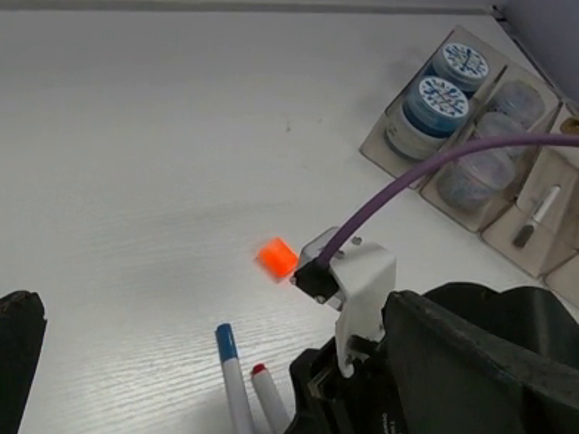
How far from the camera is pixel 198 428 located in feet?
1.34

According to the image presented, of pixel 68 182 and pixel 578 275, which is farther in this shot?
pixel 578 275

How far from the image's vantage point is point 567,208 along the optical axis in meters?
0.71

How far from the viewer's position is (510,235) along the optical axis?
0.61 meters

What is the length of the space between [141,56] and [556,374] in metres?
0.59

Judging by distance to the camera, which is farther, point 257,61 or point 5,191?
point 257,61

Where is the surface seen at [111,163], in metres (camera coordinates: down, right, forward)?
(-0.049, -0.162, 0.516)

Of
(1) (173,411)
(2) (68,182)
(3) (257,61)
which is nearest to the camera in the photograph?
(1) (173,411)

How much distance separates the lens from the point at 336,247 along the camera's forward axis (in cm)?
32.7

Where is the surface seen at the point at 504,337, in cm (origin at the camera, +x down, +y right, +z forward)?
(4.6, 8.2, 22.8)

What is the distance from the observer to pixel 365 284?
0.32 meters

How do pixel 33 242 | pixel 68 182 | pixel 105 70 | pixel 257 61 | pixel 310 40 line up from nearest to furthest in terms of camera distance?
pixel 33 242 → pixel 68 182 → pixel 105 70 → pixel 257 61 → pixel 310 40

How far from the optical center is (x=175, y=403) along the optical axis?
412mm

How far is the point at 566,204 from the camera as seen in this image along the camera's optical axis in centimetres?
71.6

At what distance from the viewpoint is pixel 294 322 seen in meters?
0.49

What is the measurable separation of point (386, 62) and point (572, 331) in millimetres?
564

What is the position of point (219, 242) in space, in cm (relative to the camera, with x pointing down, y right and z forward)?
(2.3, -6.3, 50.8)

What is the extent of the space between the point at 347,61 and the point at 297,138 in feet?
0.56

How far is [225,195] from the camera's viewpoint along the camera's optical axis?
54.1 cm

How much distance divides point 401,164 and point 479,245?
0.12 metres

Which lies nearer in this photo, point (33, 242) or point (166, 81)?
point (33, 242)

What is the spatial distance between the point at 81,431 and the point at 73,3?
0.48 meters

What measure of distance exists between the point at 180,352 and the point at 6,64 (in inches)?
13.09
